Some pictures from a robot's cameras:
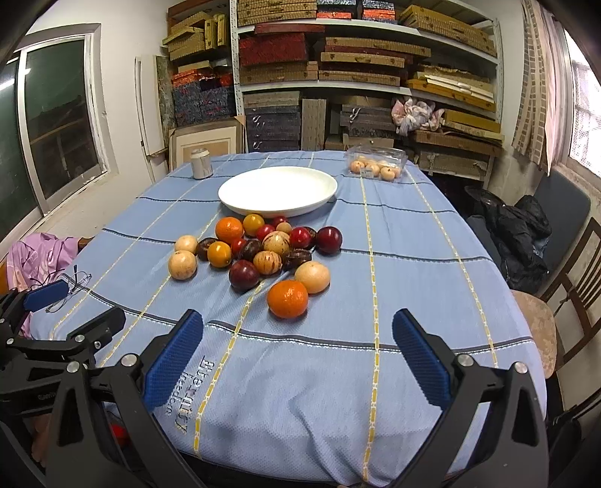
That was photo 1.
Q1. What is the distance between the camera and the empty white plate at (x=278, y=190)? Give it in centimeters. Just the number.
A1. 53.9

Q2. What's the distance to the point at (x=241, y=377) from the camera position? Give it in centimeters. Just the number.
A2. 19.9

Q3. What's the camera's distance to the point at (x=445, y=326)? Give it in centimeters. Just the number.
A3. 22.9

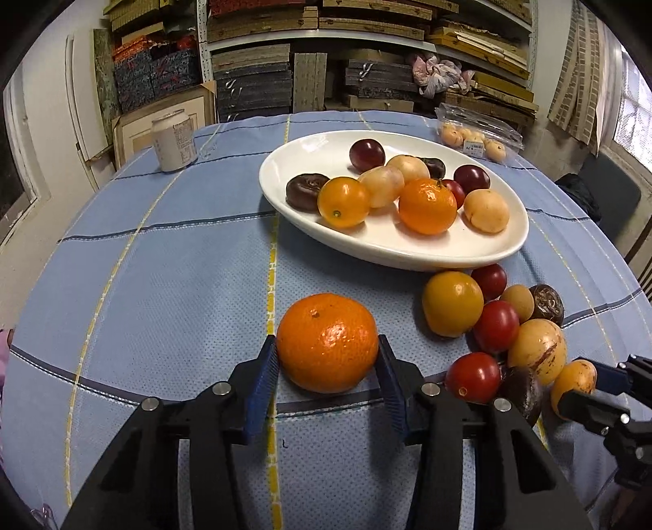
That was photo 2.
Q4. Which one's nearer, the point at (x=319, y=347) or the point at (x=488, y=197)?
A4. point at (x=319, y=347)

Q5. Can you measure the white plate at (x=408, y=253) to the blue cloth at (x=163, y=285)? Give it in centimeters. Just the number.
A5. 17.2

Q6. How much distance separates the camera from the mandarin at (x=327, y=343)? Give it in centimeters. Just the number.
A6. 10.0

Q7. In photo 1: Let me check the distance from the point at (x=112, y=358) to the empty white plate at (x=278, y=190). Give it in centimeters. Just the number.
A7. 47.8

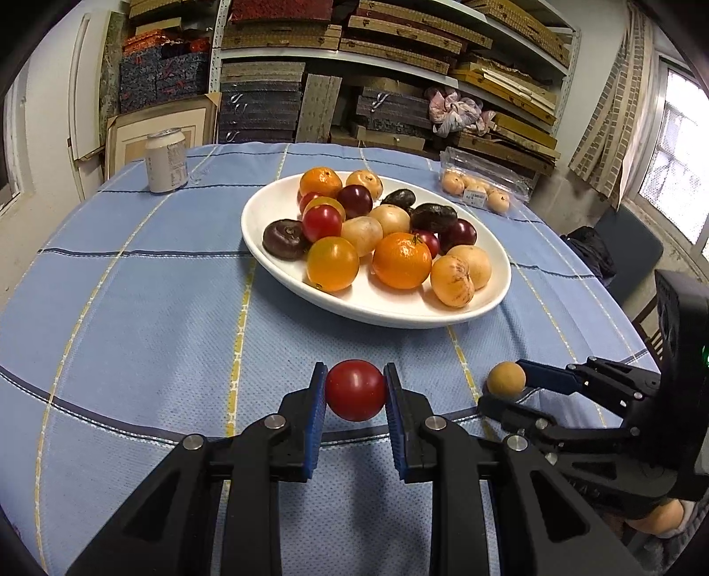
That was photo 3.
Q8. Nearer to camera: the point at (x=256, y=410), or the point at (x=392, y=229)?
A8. point at (x=256, y=410)

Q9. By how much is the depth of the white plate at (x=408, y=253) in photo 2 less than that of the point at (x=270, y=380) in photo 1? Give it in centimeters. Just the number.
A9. 7.0

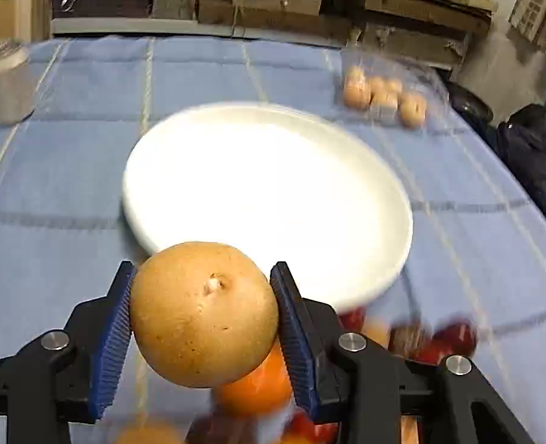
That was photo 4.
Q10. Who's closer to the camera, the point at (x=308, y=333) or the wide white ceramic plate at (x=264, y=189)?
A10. point at (x=308, y=333)

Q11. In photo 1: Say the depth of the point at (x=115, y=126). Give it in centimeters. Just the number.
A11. 101.2

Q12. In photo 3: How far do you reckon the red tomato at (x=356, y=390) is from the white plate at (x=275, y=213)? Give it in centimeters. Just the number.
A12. 21.2

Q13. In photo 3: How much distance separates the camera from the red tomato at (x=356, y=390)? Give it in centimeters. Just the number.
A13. 10.7

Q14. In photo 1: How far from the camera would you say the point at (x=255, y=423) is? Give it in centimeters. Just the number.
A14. 15.8

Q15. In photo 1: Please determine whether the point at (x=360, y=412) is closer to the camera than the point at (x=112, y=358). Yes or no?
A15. Yes.

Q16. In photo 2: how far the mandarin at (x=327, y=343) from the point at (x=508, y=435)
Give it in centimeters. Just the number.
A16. 7.7

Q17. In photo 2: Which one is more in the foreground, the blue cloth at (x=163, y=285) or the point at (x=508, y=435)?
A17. point at (x=508, y=435)

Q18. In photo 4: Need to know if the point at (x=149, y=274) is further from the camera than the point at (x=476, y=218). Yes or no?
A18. No.

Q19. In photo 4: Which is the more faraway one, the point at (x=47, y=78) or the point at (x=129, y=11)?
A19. point at (x=129, y=11)

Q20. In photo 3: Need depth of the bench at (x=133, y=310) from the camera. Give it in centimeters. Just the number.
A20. 16.2

